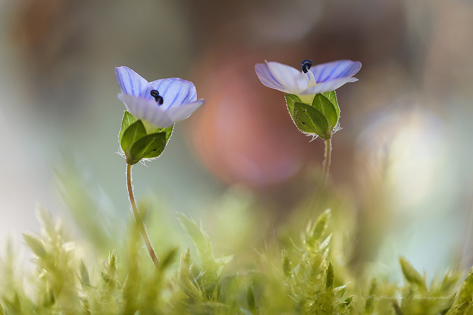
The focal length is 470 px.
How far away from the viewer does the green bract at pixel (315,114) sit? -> 4.9 centimetres from the camera.
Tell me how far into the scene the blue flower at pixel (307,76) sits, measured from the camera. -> The camera is 5.0 centimetres from the blue flower at pixel (307,76).
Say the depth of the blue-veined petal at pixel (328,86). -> I'd estimate 4.5 centimetres.
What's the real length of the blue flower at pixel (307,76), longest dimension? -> About 1.1 centimetres.
